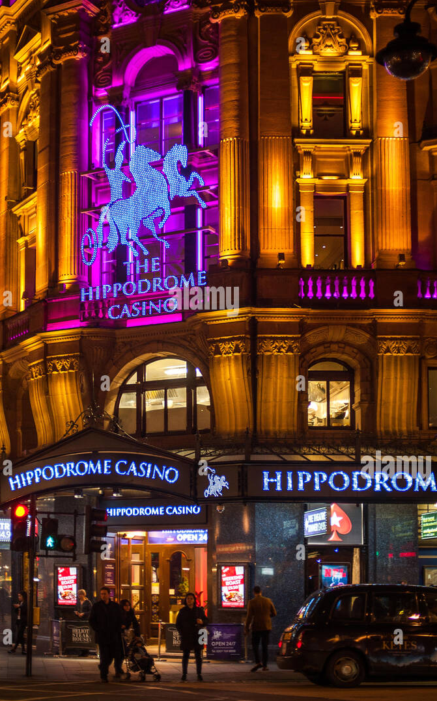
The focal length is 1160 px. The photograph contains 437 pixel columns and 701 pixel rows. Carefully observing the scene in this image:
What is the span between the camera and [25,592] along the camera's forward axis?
34.0m

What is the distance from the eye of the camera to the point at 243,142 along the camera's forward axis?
30.9 m

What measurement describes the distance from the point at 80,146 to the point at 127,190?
7.83ft

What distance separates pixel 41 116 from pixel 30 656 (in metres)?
17.2

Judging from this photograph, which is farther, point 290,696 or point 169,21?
point 169,21

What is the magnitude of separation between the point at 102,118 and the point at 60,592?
540 inches

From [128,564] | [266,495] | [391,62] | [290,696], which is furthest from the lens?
[128,564]

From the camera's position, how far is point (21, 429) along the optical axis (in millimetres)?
37195

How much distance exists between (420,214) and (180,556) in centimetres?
1163

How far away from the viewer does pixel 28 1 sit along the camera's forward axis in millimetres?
38317

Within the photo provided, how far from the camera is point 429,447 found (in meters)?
29.9

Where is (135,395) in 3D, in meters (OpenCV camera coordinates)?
(-2.35, 1.27, 33.00)

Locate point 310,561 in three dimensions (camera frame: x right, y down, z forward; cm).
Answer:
(237, 545, 3012)

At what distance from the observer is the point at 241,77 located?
31.2 m

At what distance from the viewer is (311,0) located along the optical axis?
32.2 metres

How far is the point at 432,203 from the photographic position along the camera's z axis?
1237 inches

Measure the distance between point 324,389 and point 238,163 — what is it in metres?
6.44

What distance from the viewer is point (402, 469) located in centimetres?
2924

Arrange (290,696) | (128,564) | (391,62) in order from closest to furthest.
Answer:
(391,62)
(290,696)
(128,564)

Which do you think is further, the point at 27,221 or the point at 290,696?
the point at 27,221

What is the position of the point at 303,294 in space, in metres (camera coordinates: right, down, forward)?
(2.21, -1.47, 30.30)

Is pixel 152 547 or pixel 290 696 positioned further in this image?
pixel 152 547

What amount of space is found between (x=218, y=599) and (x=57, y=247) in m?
11.3
